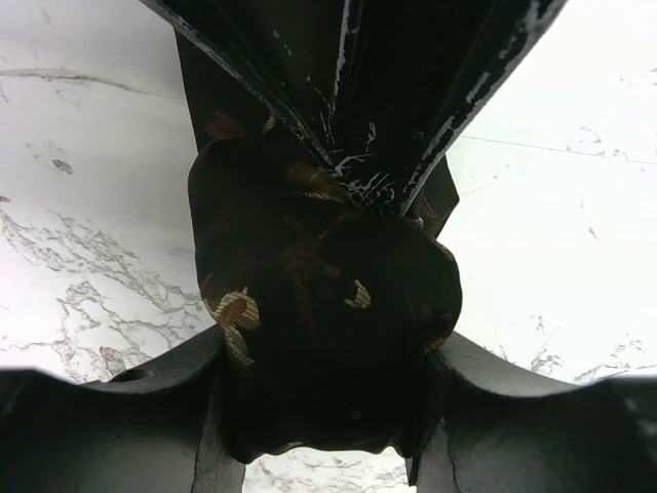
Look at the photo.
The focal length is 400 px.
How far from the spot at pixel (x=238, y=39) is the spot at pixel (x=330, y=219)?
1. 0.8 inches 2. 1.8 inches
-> 2
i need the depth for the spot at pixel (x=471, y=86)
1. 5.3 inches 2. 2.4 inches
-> 2
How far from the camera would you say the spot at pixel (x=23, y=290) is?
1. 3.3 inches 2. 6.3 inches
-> 2
